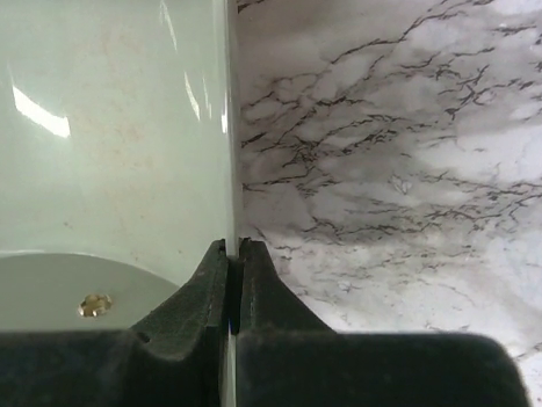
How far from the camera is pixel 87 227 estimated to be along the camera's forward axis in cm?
25.7

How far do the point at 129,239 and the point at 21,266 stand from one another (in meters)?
0.070

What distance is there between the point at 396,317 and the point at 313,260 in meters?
0.055

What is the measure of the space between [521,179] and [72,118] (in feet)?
0.715

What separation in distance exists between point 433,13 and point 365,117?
0.056 meters

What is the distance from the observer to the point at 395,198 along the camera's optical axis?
0.235 meters

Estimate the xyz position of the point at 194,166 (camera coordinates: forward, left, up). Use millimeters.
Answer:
(211, 36, 17)

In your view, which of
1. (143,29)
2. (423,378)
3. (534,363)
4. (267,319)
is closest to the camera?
(423,378)

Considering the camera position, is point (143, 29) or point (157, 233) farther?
point (157, 233)

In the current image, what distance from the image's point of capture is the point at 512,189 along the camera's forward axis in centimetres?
20.8

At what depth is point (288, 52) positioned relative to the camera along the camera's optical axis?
239 mm

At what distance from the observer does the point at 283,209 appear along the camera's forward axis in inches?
10.55

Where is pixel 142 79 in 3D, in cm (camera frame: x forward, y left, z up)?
(20.3, 5.8, 5.6)

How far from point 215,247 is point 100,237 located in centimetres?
14.2

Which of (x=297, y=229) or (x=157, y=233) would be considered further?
(x=297, y=229)

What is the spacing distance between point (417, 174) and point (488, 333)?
0.291 feet

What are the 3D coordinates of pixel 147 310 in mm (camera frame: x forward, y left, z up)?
(232, 63, -54)

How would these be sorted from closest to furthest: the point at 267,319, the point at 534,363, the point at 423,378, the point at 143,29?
the point at 423,378, the point at 267,319, the point at 143,29, the point at 534,363

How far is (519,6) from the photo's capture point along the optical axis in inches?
7.36

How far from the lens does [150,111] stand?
0.209 metres

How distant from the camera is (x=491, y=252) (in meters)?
0.221

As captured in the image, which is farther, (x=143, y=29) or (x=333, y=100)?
(x=333, y=100)

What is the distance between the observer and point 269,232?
0.277 metres
